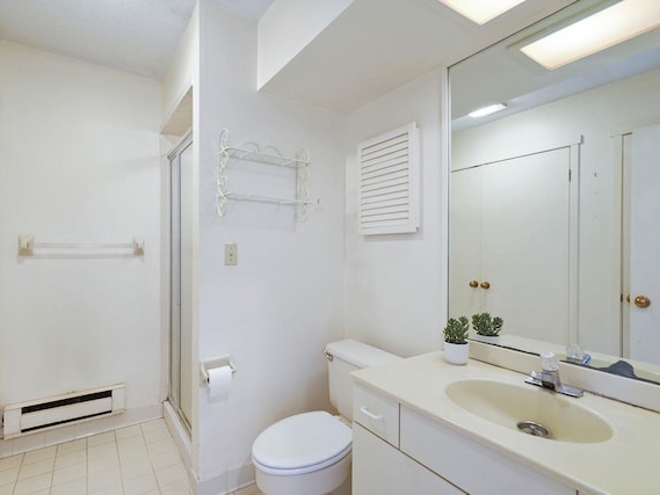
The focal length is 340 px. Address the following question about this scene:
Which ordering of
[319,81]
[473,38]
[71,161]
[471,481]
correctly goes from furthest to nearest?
1. [71,161]
2. [319,81]
3. [473,38]
4. [471,481]

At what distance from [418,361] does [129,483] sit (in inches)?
64.3

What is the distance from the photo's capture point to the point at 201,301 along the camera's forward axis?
1591 millimetres

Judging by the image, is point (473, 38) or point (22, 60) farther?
point (22, 60)

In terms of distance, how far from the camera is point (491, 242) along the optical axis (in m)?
1.45

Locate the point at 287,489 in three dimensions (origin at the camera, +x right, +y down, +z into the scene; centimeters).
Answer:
(-17, 93, 128)

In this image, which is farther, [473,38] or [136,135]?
[136,135]

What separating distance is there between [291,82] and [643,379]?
5.80 ft

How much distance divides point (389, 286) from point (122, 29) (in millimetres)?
2017

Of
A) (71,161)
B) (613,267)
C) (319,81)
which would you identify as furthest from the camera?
(71,161)

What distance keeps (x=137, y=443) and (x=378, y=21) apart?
261cm

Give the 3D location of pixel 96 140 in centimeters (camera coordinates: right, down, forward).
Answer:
(-155, -71, 215)

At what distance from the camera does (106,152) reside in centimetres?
218

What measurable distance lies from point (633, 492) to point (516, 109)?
1.25 m

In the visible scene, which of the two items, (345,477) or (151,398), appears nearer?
(345,477)

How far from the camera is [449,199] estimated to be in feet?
4.97

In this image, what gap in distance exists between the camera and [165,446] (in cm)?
203

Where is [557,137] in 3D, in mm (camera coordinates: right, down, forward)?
(814, -396, 1250)

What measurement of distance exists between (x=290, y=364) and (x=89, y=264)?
1.48m

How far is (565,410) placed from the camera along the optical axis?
1041mm

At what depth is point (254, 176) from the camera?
1761 mm

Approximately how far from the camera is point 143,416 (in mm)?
2298

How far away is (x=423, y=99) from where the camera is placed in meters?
1.62
